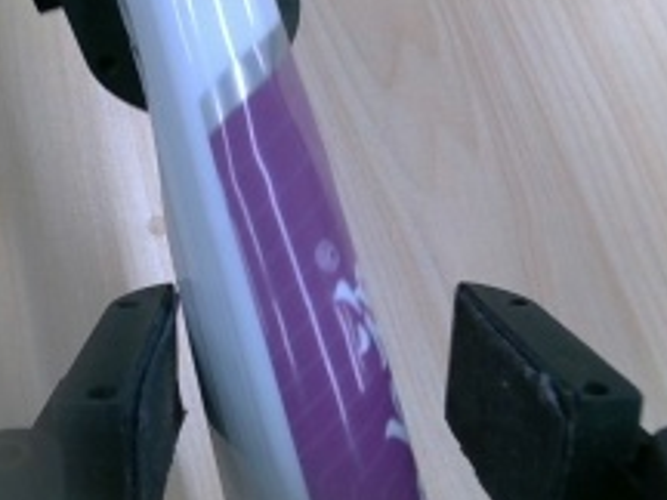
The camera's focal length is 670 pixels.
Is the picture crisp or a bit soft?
It's a bit soft, with fine details looking blurry.
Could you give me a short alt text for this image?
White and purple glossy item between black gripper fingers
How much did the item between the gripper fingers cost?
The photo can't tell us that.
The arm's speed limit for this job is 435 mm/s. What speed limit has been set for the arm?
The arm's speed limit is set to 435 mm/s.
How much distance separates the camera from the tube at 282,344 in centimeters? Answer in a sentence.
The camera is 9.0 cm from the tube at 282,344.
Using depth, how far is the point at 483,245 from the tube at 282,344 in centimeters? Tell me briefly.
About 14.2 cm apart.
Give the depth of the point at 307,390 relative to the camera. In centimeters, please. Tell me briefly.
Maybe 9.1 cm.
